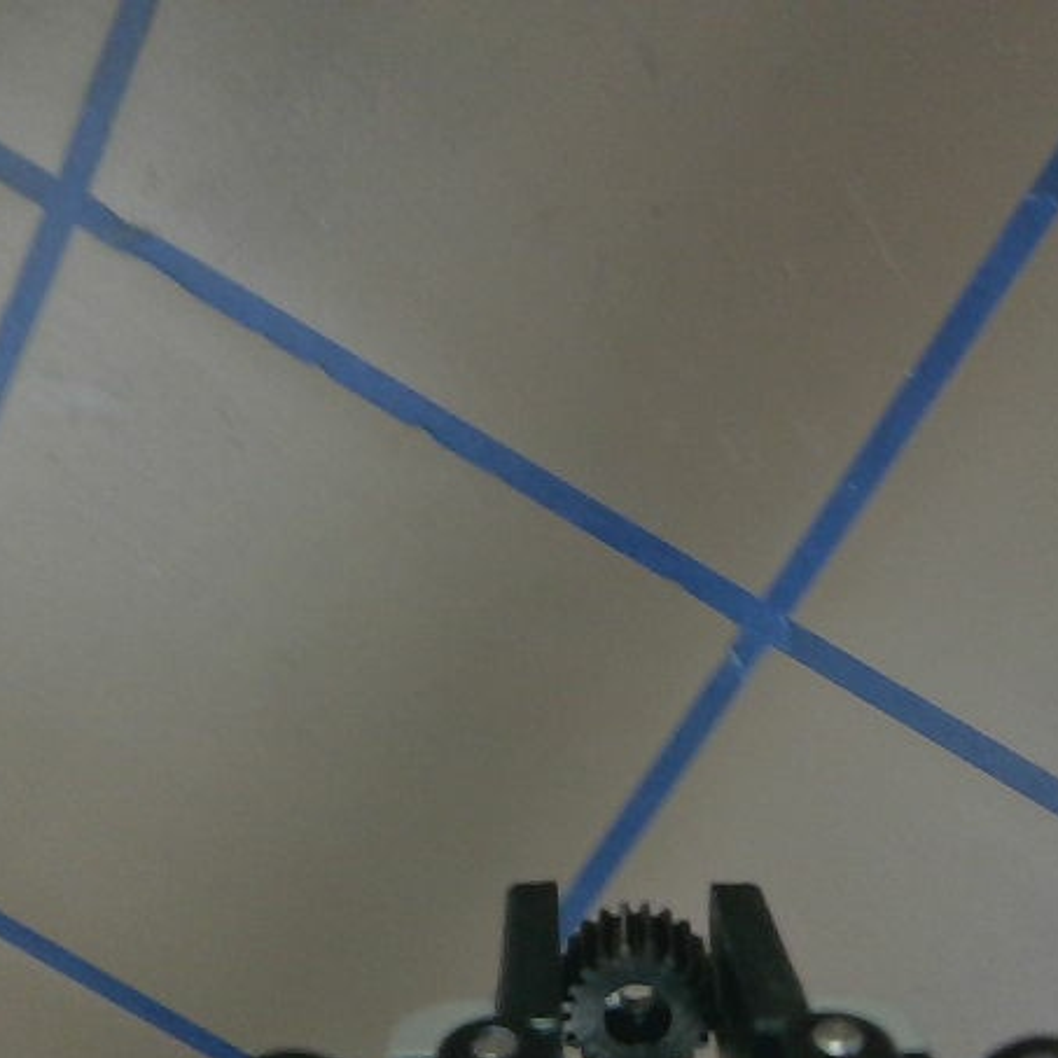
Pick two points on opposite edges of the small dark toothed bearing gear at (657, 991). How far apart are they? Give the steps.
Physical size: about 1.7 cm
Edge pixels: (566, 991), (708, 991)
Size in pixels = 708 - 566 = 142 px
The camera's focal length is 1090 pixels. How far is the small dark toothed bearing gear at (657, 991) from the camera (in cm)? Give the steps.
Distance = focal length * physical size / size in pixels = 1090 * 1.7 / 142 = 13.0 cm
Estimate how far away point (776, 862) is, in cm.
34.7
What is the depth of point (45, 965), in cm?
39.4
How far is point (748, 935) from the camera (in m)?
0.14
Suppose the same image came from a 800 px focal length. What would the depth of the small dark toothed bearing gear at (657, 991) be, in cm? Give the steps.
Distance = focal length * physical size / size in pixels = 800 * 1.7 / 142 = 9.6 cm
